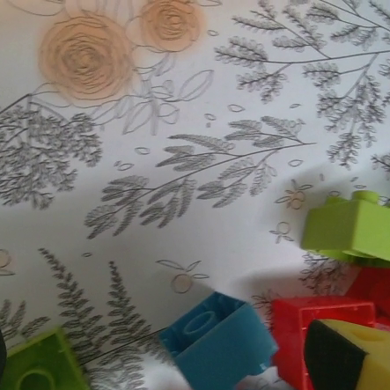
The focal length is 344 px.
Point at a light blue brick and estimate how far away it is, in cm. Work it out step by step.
Pixel: (219, 347)
Endpoints: (183, 375), (260, 318)
Size in pixels = sqrt((260 - 183)^2 + (375 - 318)^2) = 96 px
True size: about 3.1 cm
Depth = focal length * true size / size in pixels = 344 * 3.1 / 96 = 11.1 cm
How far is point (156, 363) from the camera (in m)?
0.14
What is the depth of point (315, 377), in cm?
8.9
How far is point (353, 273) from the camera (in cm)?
15.5
